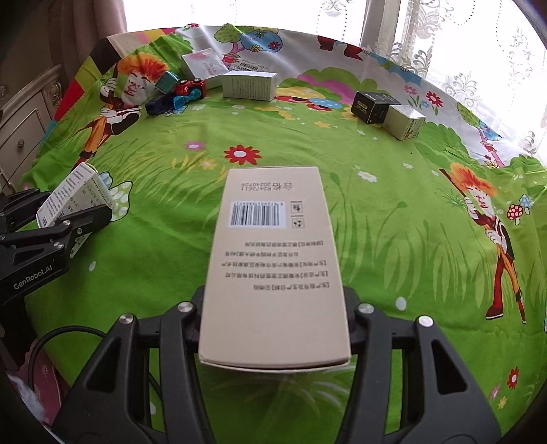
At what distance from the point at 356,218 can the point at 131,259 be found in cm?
17.5

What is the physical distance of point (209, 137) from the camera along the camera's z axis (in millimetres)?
222

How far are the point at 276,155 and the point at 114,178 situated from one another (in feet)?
0.584

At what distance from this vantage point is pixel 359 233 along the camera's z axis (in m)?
0.151

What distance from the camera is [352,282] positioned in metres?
0.126

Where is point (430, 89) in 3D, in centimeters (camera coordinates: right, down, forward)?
(34.0, -27.0, 31.0)

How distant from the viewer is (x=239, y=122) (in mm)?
247

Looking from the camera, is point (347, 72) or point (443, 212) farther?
point (347, 72)

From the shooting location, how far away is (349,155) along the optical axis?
8.46 inches

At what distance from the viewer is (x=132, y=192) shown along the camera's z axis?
162 mm

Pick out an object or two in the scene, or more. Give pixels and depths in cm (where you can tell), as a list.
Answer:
- cream cabinet (24, 120)
- larger beige box (274, 260): 7.9 cm
- black cable (48, 334)

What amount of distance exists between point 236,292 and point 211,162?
0.152 m

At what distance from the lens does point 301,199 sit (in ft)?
0.322

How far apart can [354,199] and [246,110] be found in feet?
0.650

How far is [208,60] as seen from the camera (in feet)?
0.980

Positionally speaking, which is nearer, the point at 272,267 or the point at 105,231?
the point at 272,267

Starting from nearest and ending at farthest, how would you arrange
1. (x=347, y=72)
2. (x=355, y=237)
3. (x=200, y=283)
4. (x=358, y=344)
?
(x=358, y=344) → (x=200, y=283) → (x=355, y=237) → (x=347, y=72)

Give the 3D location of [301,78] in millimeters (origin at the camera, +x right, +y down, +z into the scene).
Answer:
(48, -261, 349)
